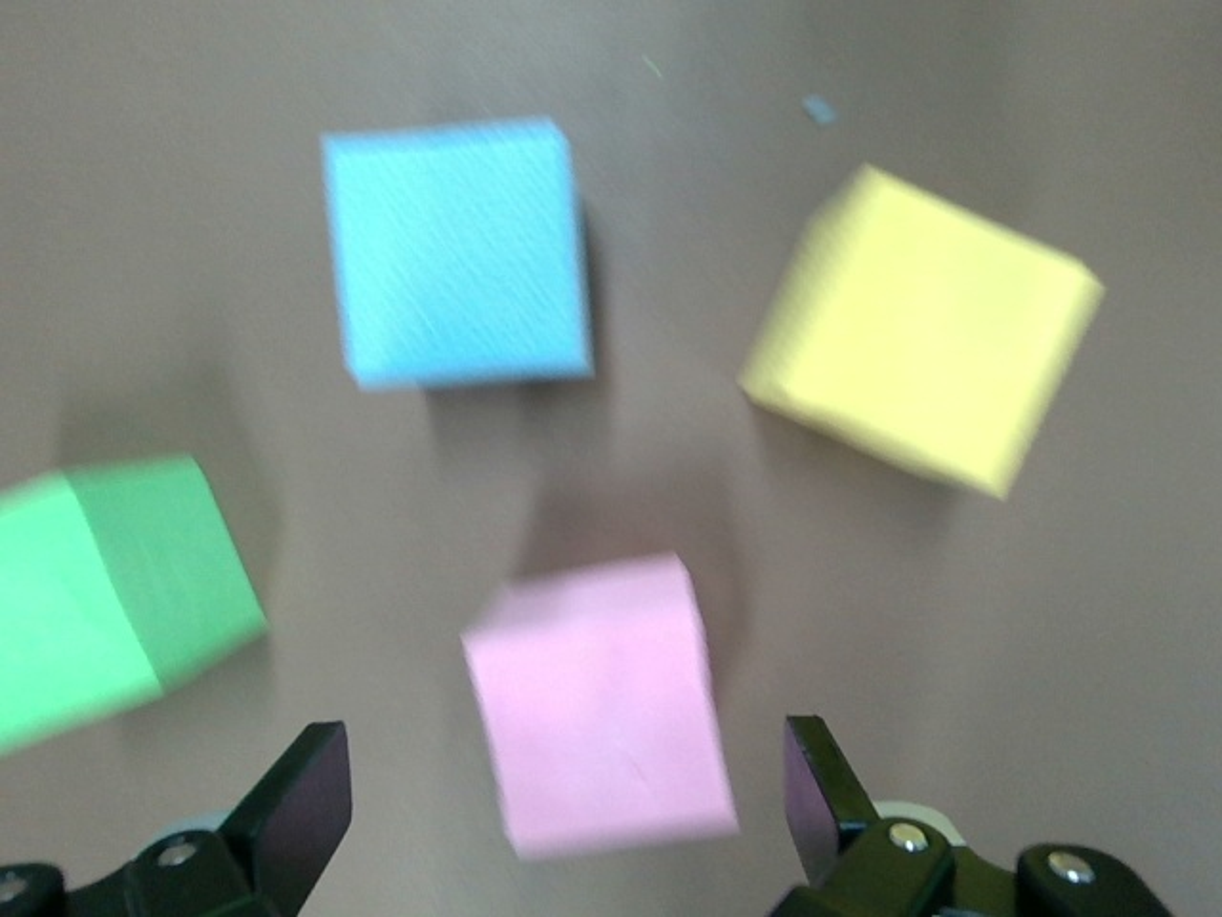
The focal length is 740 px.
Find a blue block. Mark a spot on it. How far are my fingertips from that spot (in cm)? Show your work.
Where the fingertips would meet: pixel (567, 730), depth ≈ 16.4 cm
Blue block: pixel (455, 251), depth ≈ 18.8 cm
Forward = object depth - fingertip depth = 18.8 - 16.4 = 2.4 cm
Right of the fingertips ≈ -3.0 cm
Down from the fingertips ≈ -11.3 cm
Distance = sqrt(forward^2 + right^2 + down^2) = sqrt(2.4^2 + (-3.0)^2 + (-11.3)^2) = 11.9 cm
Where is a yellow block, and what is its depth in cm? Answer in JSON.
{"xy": [921, 325], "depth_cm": 18.3}
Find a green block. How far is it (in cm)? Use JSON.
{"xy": [115, 598], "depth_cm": 20.2}
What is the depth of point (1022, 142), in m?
0.24
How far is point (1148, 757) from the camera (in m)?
0.26
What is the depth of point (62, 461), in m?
0.26
